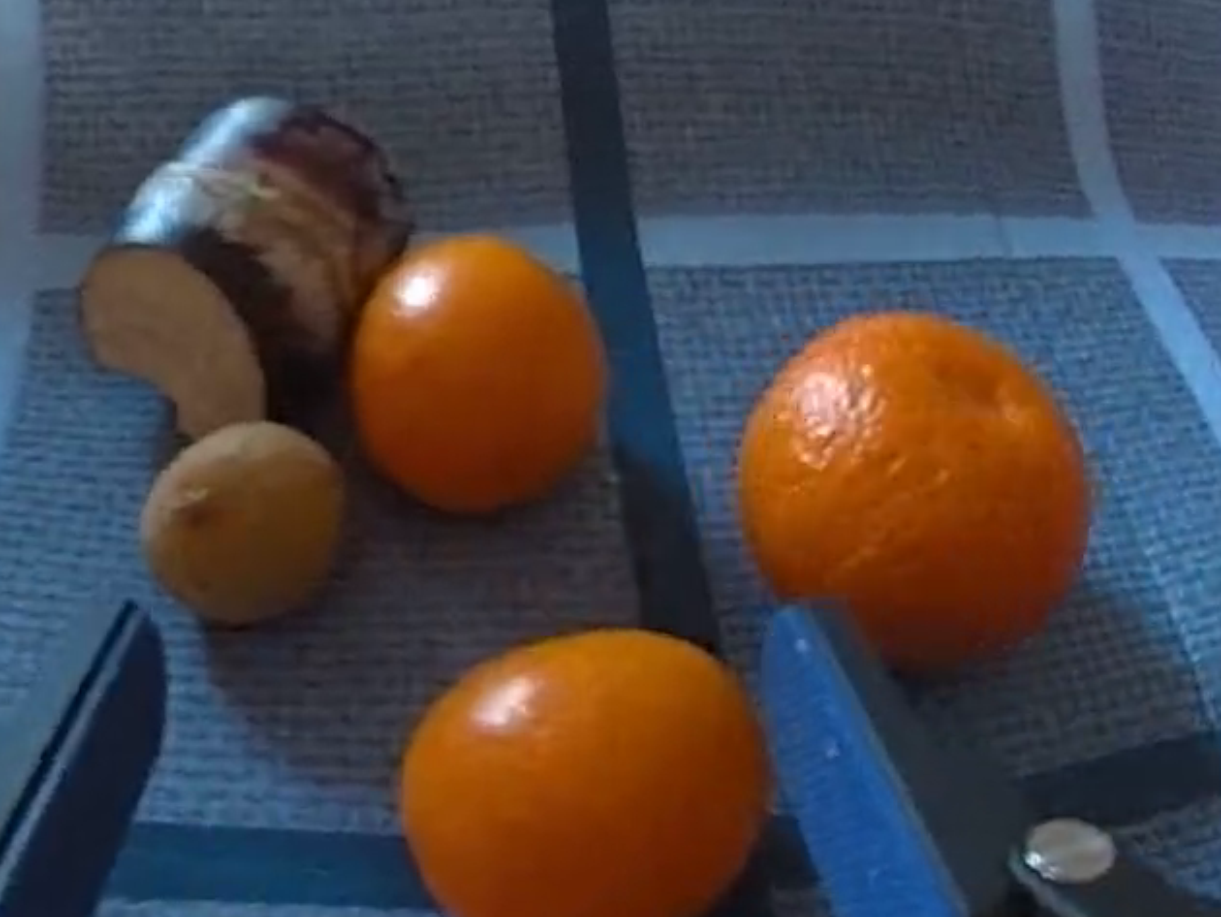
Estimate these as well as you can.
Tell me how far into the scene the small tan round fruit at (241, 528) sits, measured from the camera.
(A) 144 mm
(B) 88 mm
(A) 144 mm
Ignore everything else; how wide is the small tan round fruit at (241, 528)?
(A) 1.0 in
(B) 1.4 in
(A) 1.0 in
